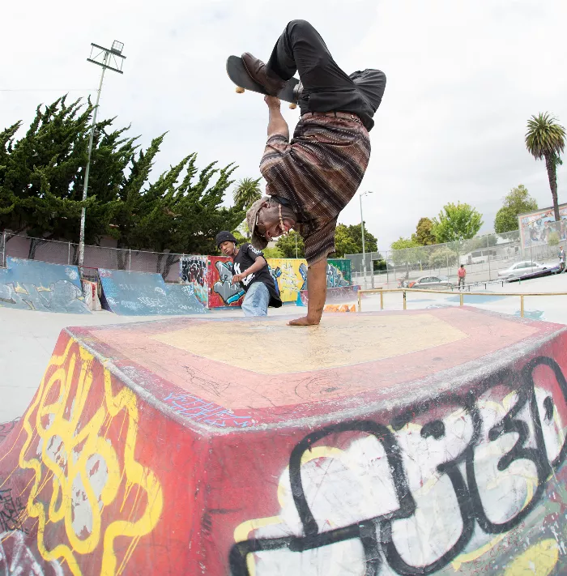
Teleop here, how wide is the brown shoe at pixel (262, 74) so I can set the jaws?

The brown shoe at pixel (262, 74): about 0.3 ft.

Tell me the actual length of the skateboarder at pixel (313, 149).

5.2 ft or so.

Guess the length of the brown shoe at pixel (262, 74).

My estimate is 1.0 ft.

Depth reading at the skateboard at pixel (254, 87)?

Maybe 10.8 ft.

